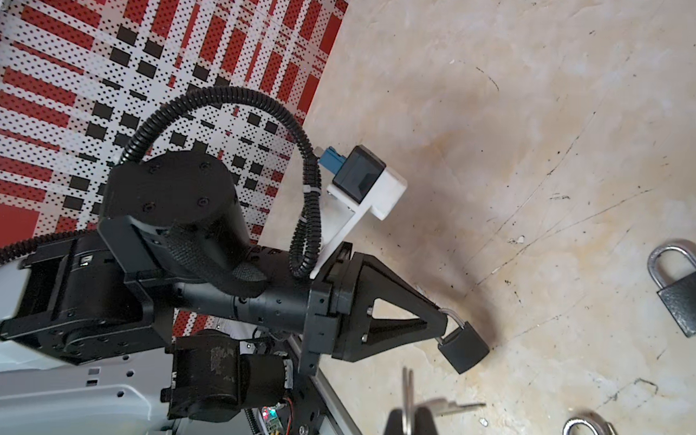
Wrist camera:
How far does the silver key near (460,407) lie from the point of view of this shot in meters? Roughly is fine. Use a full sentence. From where the picture was taken, the silver key near (460,407) is about 0.30m away.
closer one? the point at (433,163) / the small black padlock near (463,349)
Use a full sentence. Of the small black padlock near (463,349) and the point at (433,163), the one nearer the lens is the small black padlock near (463,349).
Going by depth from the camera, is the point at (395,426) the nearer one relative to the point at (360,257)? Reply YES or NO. YES
